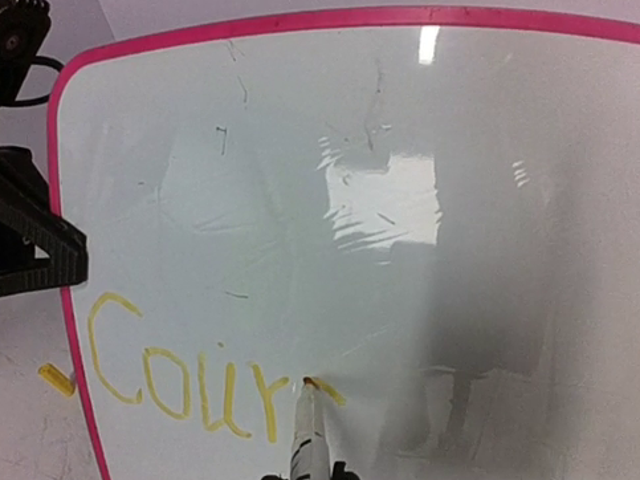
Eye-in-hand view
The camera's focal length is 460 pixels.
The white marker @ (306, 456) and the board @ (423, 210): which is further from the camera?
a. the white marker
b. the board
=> b.
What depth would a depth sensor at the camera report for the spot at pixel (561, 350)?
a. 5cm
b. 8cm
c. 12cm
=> c.
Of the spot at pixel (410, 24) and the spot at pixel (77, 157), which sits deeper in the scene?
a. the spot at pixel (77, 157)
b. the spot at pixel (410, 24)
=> a.
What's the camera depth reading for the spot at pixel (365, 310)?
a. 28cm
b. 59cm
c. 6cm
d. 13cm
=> d.
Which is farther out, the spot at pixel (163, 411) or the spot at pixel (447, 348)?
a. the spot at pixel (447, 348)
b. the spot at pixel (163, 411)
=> b.
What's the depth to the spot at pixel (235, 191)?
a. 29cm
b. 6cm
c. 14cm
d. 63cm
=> c.
